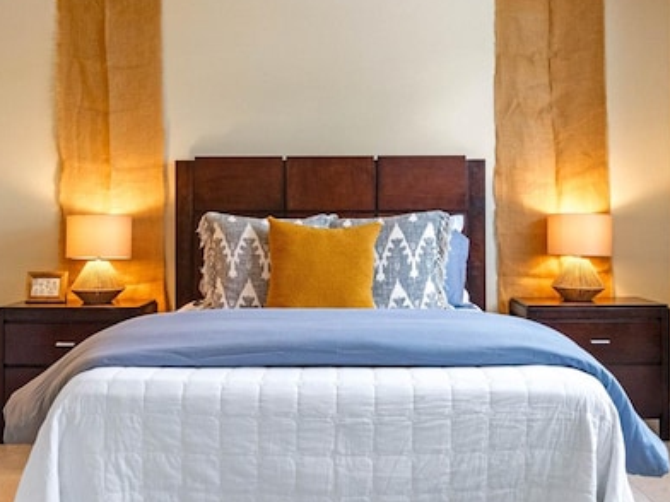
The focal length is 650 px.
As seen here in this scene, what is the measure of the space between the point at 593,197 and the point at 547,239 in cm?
36

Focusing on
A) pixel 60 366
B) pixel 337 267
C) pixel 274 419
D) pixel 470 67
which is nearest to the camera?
pixel 274 419

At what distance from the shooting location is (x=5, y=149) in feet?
11.6

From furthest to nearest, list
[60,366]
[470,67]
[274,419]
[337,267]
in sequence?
1. [470,67]
2. [337,267]
3. [60,366]
4. [274,419]

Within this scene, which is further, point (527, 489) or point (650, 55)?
point (650, 55)

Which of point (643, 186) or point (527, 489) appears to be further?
point (643, 186)

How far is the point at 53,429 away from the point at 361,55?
8.33 feet

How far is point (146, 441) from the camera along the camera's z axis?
64.4 inches

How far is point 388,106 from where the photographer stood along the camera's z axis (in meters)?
3.50

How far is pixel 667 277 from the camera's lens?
3.52 metres

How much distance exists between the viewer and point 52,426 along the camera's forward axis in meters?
1.63

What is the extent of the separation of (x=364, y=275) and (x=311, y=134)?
1147 millimetres

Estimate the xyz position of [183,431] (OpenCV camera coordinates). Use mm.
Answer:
(-374, 445, 1633)

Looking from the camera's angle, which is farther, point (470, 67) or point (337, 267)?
point (470, 67)

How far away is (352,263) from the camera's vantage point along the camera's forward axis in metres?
2.66

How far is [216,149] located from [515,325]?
2.09m

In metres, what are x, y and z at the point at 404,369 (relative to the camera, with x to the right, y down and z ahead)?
(0.19, 0.32, 1.76)

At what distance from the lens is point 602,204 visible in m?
3.48

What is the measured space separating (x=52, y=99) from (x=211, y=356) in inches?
94.2

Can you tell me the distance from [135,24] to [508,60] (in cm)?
203

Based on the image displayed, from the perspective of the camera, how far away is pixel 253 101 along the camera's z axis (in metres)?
3.52

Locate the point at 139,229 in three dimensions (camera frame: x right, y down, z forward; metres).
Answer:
(-1.06, -0.12, 3.54)

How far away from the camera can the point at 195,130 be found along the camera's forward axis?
353 centimetres
